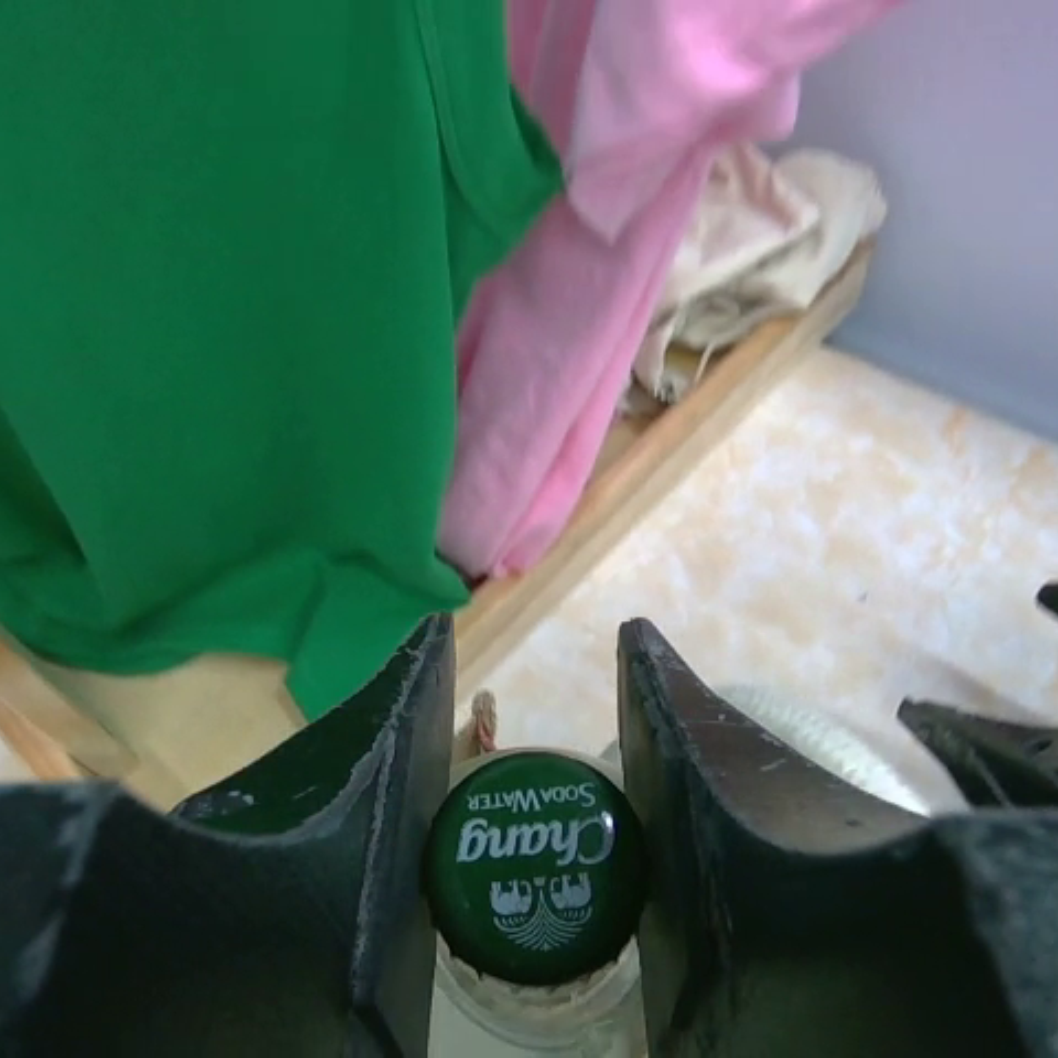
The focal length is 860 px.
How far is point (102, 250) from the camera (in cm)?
24.8
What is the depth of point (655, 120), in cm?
22.2
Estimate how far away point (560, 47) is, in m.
0.247
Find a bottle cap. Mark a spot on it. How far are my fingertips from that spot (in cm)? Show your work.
Where the fingertips would meet: at (541, 641), depth ≈ 14.9 cm
Bottle cap: at (536, 871), depth ≈ 9.3 cm
Forward = object depth - fingertip depth = 9.3 - 14.9 = -5.6 cm
Right of the fingertips ≈ -0.1 cm
Down from the fingertips ≈ 1.8 cm
Distance = √(forward² + right² + down²) = √((-5.6)² + (-0.1)² + 1.8²) = 5.9 cm
